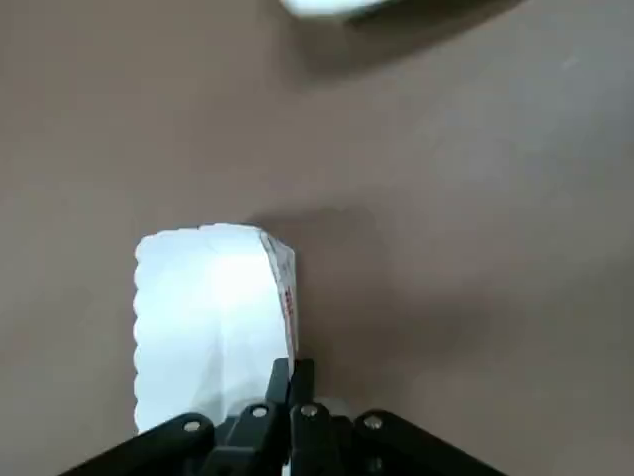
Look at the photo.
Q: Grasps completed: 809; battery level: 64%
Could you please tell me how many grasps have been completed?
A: 809 grasps
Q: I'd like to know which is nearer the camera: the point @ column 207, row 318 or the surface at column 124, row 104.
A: the point @ column 207, row 318
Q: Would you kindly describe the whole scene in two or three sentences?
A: The view looks onto a plain brownish-grey surface with soft shadows across it. Near the bottom, black gripper fingers with metal screws meet a bright white item that has a wavy edge and some reddish marks on its side. Part of another pale object is visible at the top edge.
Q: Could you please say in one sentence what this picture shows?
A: A black gripper is at a white, paper-like object with a scalloped edge, above a plain brownish surface.
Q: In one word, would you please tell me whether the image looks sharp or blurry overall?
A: Blurry
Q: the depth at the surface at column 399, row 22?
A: approximately 0.186 meters
